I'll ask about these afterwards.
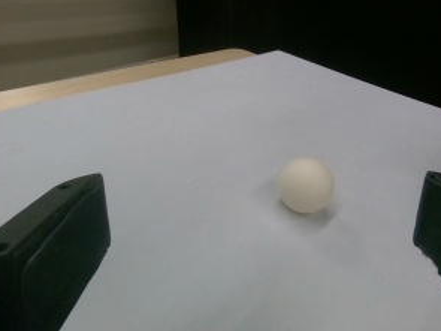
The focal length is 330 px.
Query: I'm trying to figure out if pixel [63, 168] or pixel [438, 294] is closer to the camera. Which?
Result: pixel [438, 294]
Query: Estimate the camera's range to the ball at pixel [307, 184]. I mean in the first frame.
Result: about 21.7 centimetres
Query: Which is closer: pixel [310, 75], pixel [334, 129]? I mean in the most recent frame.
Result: pixel [334, 129]
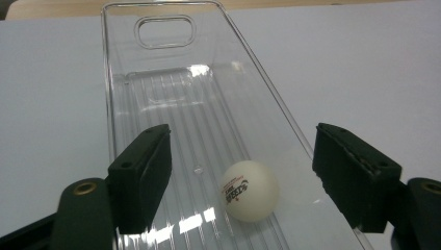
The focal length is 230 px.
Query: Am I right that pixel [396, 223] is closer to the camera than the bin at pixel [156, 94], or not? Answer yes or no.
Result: yes
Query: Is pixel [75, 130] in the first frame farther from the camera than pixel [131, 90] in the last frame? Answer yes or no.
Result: yes
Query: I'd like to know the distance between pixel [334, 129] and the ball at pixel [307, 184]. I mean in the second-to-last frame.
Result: about 15.9 centimetres
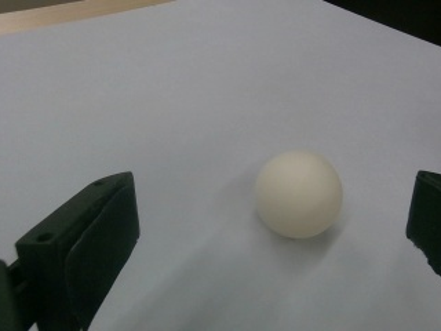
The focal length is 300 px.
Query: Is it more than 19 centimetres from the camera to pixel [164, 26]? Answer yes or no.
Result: yes
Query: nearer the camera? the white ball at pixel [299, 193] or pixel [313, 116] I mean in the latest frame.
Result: the white ball at pixel [299, 193]
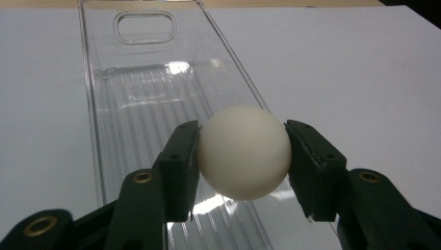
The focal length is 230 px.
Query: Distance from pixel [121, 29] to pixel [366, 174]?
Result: about 29.3 centimetres
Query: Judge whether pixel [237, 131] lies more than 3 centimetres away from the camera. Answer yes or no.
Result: yes
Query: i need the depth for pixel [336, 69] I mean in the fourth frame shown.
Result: about 31.8 centimetres
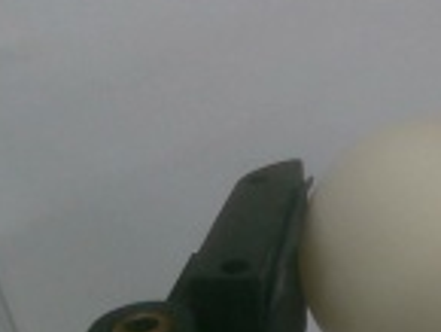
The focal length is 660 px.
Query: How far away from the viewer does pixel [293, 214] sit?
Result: about 8.9 centimetres
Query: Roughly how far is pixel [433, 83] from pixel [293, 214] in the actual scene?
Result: about 18.4 centimetres
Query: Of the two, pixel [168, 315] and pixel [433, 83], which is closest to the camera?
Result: pixel [168, 315]
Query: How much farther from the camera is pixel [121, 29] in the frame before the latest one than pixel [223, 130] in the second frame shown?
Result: 6.2 centimetres
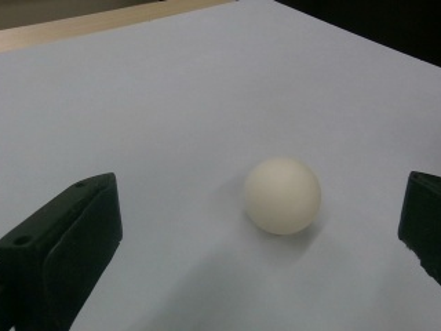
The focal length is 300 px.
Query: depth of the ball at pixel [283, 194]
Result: about 13.9 centimetres
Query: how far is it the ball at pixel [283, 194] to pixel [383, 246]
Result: about 7.4 centimetres
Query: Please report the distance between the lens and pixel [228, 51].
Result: about 31.2 centimetres
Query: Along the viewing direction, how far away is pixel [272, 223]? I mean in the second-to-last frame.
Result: about 8.4 centimetres
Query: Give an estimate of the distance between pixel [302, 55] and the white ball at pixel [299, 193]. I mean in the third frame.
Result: about 19.7 centimetres
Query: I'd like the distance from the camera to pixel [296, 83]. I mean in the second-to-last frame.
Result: about 25.1 centimetres
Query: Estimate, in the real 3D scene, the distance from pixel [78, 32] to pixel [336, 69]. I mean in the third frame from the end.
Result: about 33.4 centimetres
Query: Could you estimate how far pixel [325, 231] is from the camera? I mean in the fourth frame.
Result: about 18.0 centimetres
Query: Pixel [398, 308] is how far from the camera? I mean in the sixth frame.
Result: about 14.1 centimetres
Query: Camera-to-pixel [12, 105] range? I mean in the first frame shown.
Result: about 38.5 centimetres
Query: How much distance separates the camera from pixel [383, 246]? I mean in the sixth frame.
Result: about 16.4 centimetres
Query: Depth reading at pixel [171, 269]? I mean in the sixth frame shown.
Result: about 14.5 centimetres
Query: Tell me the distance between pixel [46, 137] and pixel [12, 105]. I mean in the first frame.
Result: about 13.2 centimetres
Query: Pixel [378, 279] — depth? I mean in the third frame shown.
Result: about 13.2 centimetres
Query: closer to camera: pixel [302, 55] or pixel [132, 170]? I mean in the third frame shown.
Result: pixel [132, 170]
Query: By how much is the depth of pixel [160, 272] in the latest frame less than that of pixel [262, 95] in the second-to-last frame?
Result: 10.3 centimetres
